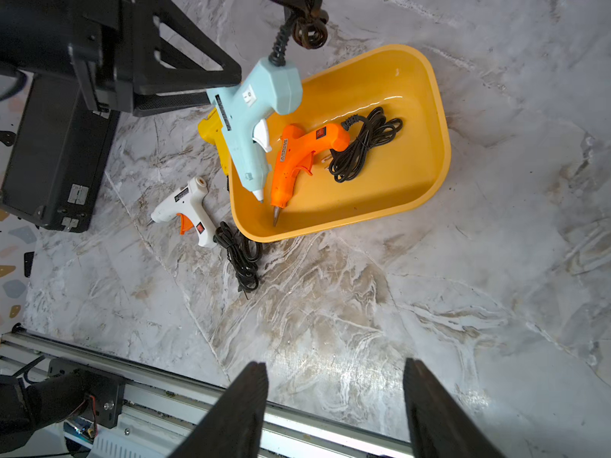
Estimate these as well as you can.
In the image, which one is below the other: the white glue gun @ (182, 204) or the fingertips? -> The fingertips
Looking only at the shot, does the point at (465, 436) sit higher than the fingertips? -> No
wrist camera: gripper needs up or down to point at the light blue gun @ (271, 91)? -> Up
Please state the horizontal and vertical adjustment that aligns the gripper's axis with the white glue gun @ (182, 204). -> 9.4 inches to the left / 2.3 inches down
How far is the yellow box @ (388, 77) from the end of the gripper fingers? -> Around 11.8 inches
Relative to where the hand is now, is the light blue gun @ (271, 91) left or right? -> Left
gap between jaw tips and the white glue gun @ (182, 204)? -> Around 15.4 inches
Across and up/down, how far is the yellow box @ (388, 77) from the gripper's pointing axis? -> 2.3 inches to the right / 4.0 inches up
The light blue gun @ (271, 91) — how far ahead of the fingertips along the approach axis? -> Around 5.0 inches
